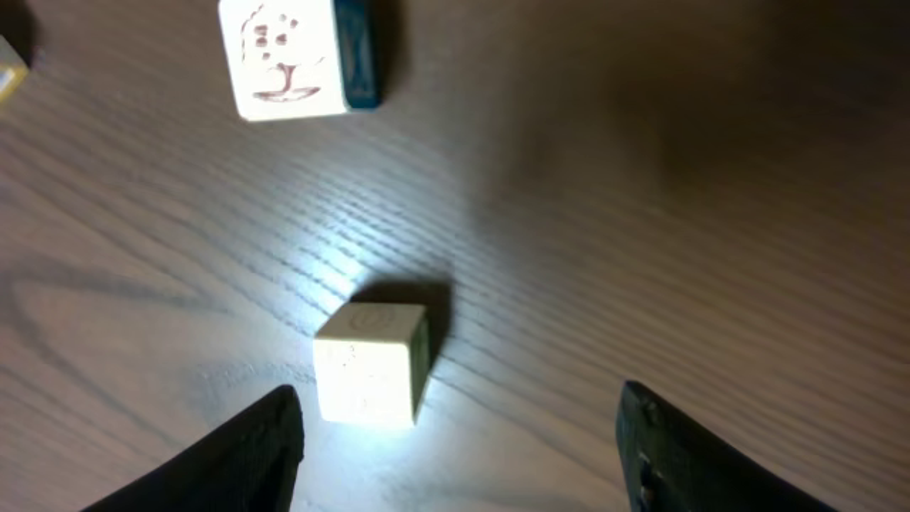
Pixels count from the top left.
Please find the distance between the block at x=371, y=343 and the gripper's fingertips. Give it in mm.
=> 50 mm
